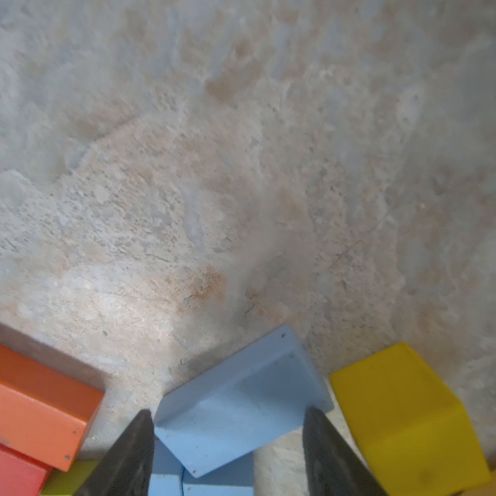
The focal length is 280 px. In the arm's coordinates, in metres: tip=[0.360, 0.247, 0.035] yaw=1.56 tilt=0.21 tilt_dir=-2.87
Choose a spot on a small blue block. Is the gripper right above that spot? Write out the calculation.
Small blue block: at (242, 405)
Going straight down, the gripper lands at: (232, 410)
Offset right in the image ≈ 0.004 m
Offset up in the image ≈ 0.002 m
Image right, in the arm's axes = (cos(yaw), sin(yaw)) = (cos(1.56), sin(1.56)) = (0.011, 1.000)
Image up, in the arm's axes = (-sin(yaw), cos(yaw)) = (-1.000, 0.011)
Move = offset right × image right + offset up × image up = 0.004 × (0.011, 1.000) + 0.002 × (-1.000, 0.011) = (-0.002, 0.004) m
Target = tip + move = (0.360, 0.247) + (-0.002, 0.004) = (0.358, 0.251) m
Length of the move = √((-0.002)² + 0.004²) = 0.004 m
Lined up (within 0.02 m)? 0.004 < 0.02, so yes
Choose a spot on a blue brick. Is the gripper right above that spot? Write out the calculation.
Blue brick: at (167, 469)
Going straight down, the gripper lands at: (232, 410)
Offset right in the image ≈ -0.027 m
Offset up in the image ≈ -0.033 m
Image right, in the arm's axes = (cos(yaw), sin(yaw)) = (cos(1.56), sin(1.56)) = (0.011, 1.000)
Image up, in the arm's axes = (-sin(yaw), cos(yaw)) = (-1.000, 0.011)
Move = offset right × image right + offset up × image up = -0.027 × (0.011, 1.000) + (-0.033) × (-1.000, 0.011) = (0.033, -0.027) m
Target = tip + move = (0.360, 0.247) + (0.033, -0.027) = (0.393, 0.220) m
Length of the move = √(0.033² + (-0.027)²) = 0.043 m
Lined up (within 0.02 m)? 0.043 ≥ 0.02, so no
